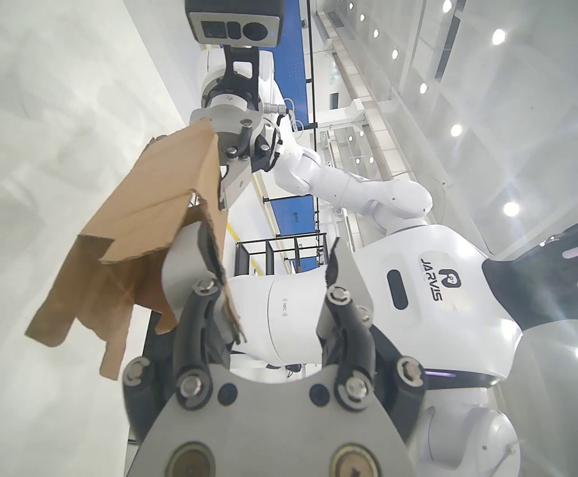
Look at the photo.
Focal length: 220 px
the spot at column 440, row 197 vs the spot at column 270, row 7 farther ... the spot at column 440, row 197
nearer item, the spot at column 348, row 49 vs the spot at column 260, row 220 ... the spot at column 260, row 220
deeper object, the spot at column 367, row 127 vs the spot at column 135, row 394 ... the spot at column 367, row 127
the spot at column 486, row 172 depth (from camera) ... 3.42 m
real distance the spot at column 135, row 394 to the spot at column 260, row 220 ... 3.80 m
